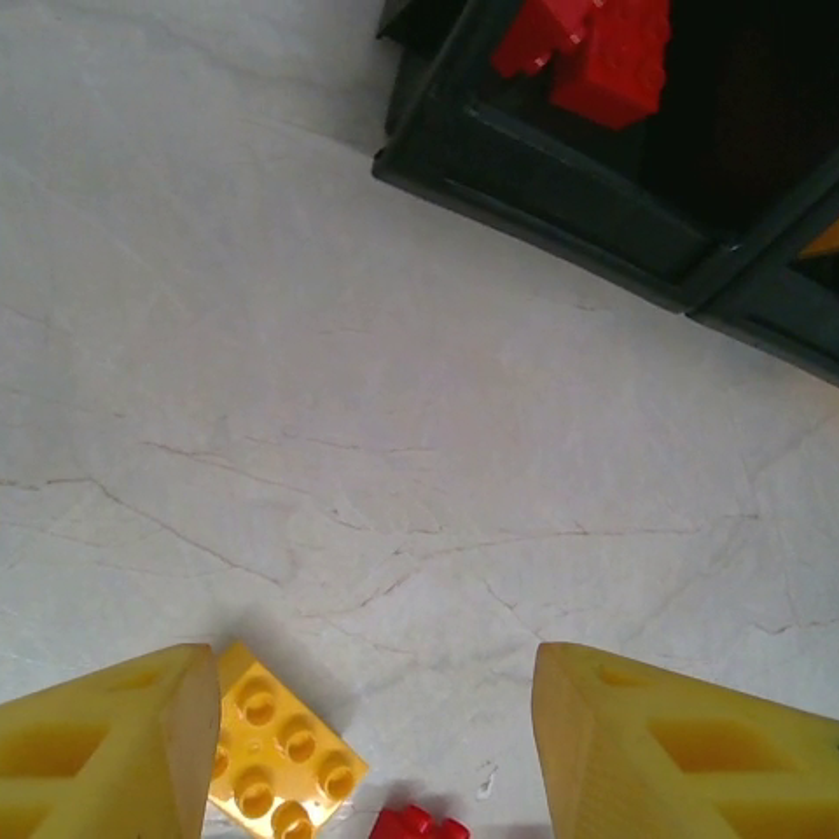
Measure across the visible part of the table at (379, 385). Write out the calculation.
Physical size ≈ 23.3 cm
Edges: (379, 44), (379, 806)
Apparent size = 806 − 44 = 762 px
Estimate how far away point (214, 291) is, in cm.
18.6
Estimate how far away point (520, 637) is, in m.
0.234
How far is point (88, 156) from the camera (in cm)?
17.1
